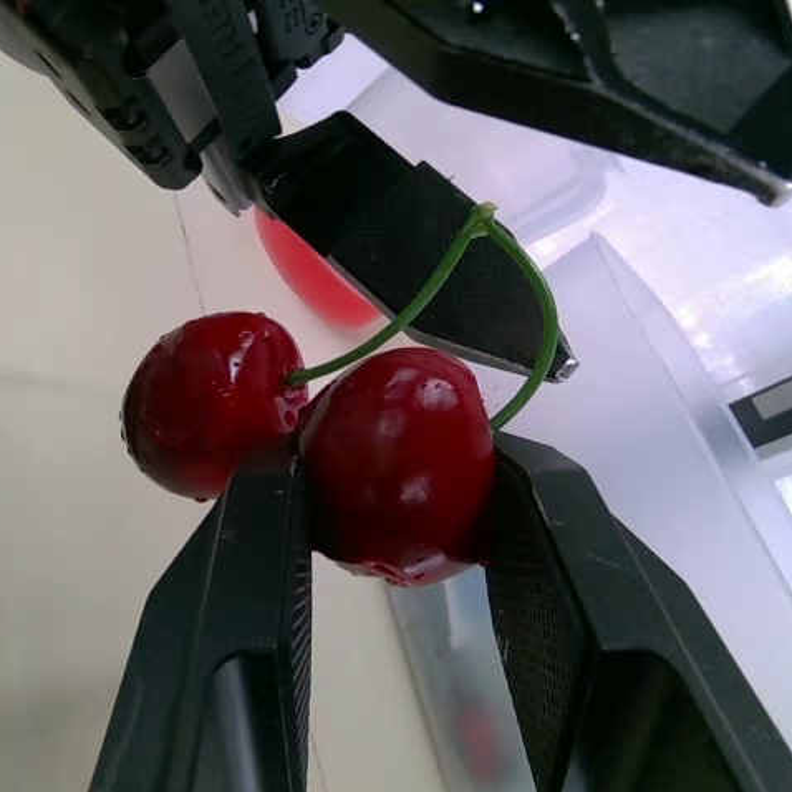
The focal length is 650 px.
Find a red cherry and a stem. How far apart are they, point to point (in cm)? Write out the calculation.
Red cherry: at (211, 398), depth ~ 9.7 cm
Stem: at (550, 318), depth ~ 10.6 cm
Offset across the image ~ 5.5 cm
Depth offset = 10.6 - 9.7 = 0.9 cm
Straight-line distance = sqrt(offset across the image**2 + depth offset**2) = sqrt(5.5**2 + 0.9**2) = 5.6 cm
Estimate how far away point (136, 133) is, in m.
0.105
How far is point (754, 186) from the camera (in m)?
0.061
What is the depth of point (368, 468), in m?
0.079
